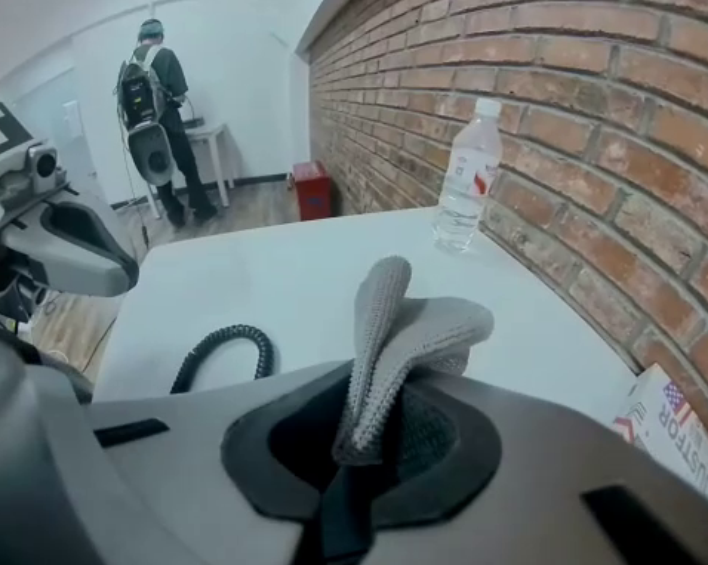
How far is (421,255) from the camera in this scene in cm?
33.9

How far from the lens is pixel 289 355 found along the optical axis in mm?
216

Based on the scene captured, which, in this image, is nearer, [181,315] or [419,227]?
[181,315]

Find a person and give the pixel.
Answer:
(154, 117)

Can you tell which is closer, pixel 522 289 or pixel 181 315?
pixel 181 315

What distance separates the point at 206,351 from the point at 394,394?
20.7 centimetres

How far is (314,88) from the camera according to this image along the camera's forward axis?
152.0 cm

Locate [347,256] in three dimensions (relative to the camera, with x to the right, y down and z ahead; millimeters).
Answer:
(-10, -38, 328)

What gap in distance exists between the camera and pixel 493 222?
1.197ft

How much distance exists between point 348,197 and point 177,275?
1.05 m

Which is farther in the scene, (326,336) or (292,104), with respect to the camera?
(292,104)

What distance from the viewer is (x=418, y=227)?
400 mm

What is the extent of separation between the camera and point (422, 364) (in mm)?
89

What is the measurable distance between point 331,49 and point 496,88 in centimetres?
139.2

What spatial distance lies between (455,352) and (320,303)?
0.615 feet

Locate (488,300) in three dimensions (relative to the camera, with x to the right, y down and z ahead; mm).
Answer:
(178, 29, 272)

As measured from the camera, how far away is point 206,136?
4.982ft

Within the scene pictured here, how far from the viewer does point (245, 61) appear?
4.876ft
